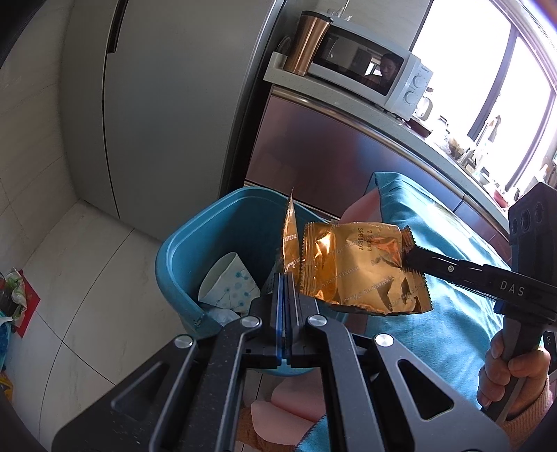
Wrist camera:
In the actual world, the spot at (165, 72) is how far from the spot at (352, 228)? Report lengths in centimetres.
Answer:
Straight line: 56.8 cm.
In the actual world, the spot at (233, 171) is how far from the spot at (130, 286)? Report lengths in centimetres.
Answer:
Straight line: 62.8 cm.
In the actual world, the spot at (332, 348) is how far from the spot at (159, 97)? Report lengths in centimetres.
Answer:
Straight line: 63.0 cm.
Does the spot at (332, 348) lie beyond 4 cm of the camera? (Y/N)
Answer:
Y
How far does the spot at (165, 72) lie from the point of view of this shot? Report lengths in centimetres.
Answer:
Estimated at 38.1 cm.
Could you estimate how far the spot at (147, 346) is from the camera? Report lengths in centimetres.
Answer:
Roughly 57.2 cm.
